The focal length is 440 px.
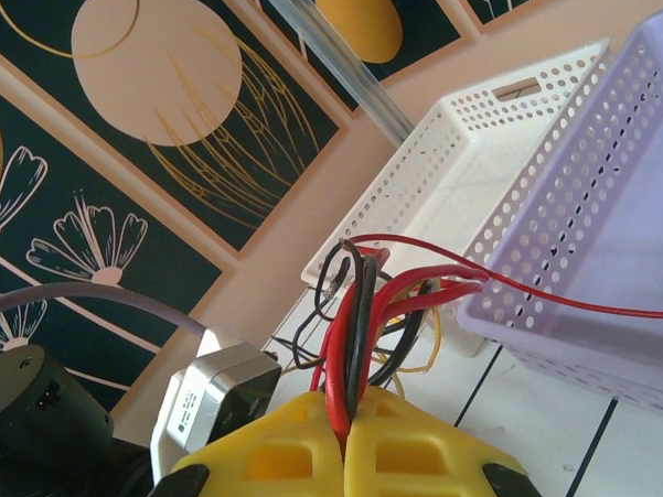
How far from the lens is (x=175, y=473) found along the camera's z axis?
0.06 m

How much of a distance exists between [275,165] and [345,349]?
0.73 metres

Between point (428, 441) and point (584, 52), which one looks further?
point (584, 52)

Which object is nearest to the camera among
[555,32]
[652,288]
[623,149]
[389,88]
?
[652,288]

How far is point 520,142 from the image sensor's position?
548 millimetres

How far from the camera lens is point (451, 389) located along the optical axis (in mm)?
373

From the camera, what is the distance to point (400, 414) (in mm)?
78

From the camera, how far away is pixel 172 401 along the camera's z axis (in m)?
0.19

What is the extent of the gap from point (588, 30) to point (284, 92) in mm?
475

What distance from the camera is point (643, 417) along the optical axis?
0.841 ft

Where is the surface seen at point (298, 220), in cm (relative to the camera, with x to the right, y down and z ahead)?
(-6.1, -5.0, 80.4)

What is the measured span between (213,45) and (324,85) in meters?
0.21

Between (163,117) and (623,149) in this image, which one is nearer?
(623,149)

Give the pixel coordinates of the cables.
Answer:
[360, 308]

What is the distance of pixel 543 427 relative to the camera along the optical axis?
295 millimetres

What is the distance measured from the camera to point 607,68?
408 mm

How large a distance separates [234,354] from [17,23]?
26.13 inches

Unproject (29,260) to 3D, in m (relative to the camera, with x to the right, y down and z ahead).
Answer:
(-0.427, 0.017, 0.612)
